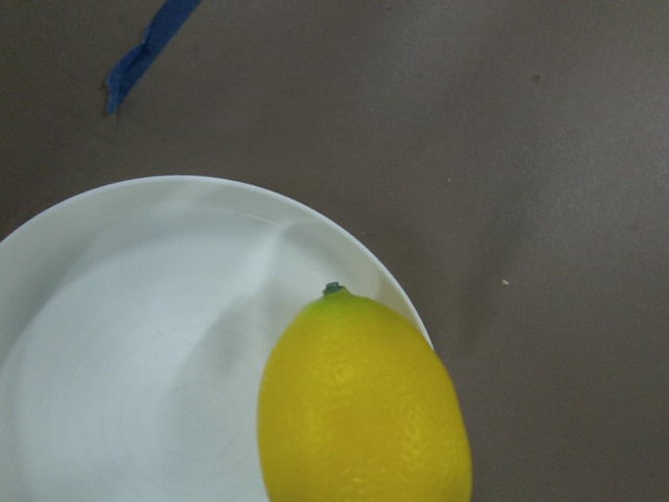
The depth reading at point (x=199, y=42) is 0.179 m.
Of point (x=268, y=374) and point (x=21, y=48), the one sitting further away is point (x=21, y=48).
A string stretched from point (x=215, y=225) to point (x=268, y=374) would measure 0.060 m.
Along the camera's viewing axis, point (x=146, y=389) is 0.182 m out.
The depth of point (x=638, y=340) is 0.192 m.
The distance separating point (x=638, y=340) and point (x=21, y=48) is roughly 0.260 m.
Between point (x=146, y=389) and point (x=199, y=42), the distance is 0.131 m.
